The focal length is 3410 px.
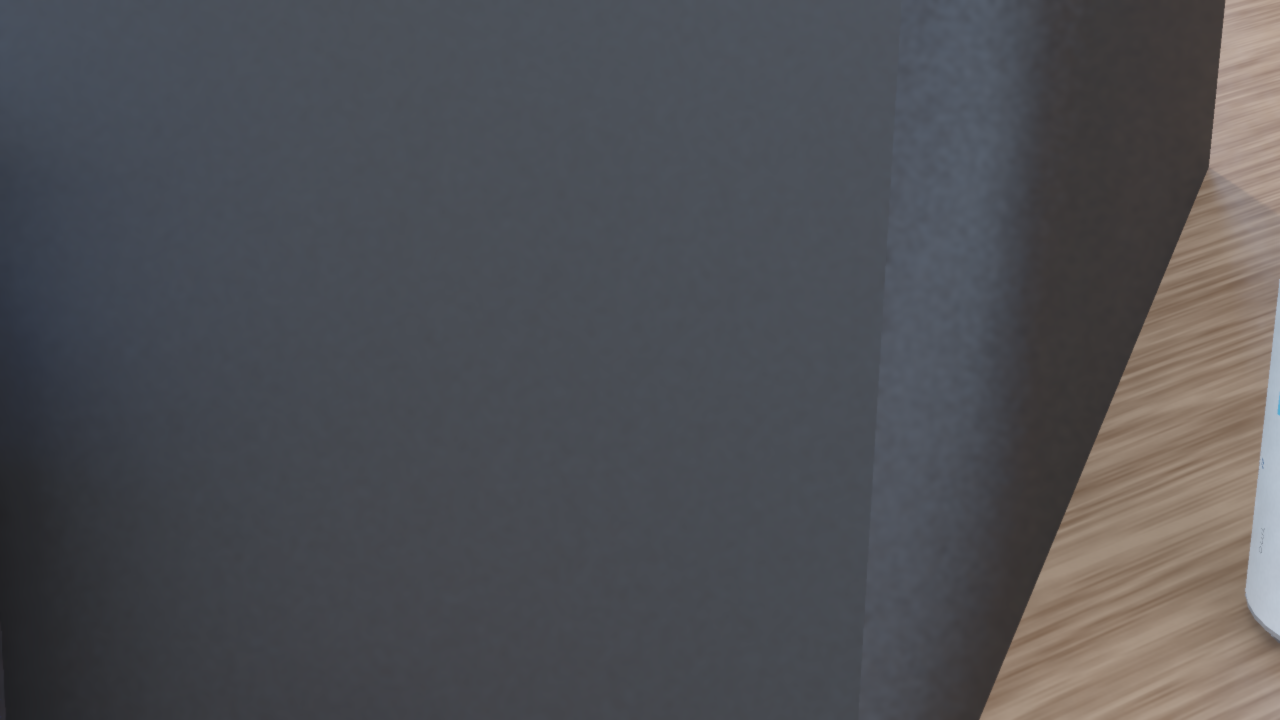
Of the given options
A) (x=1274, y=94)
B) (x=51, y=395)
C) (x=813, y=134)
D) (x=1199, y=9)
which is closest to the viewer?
(x=813, y=134)

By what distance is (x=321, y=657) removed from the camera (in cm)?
49.2

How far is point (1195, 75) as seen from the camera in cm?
78.5

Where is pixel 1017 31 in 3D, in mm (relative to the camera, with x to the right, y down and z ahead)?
(58, -50, 523)

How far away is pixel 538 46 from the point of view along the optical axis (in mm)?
446

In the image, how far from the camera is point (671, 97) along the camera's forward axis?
0.443 metres

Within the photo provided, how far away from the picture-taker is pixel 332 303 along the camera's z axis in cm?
46.9

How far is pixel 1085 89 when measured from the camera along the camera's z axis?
23.89 inches

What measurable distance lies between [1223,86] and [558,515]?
1.551 ft

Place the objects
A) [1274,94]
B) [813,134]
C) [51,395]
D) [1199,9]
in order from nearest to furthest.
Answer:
[813,134] → [51,395] → [1199,9] → [1274,94]

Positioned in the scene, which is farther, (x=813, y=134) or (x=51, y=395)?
(x=51, y=395)

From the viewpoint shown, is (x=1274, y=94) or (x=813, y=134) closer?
(x=813, y=134)

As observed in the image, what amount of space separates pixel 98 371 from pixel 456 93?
72 mm

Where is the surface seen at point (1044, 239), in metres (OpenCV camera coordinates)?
(0.069, -0.021, 0.583)

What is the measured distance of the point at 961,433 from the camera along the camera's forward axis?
0.524 m

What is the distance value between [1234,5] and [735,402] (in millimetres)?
548

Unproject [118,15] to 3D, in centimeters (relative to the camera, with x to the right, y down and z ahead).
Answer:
(-7.1, -4.7, 46.2)

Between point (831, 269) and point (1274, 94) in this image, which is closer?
point (831, 269)

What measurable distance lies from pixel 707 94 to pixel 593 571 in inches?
2.87

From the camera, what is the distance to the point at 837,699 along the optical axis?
1.542 feet

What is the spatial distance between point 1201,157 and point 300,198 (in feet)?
1.328

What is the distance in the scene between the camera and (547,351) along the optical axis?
0.462 m
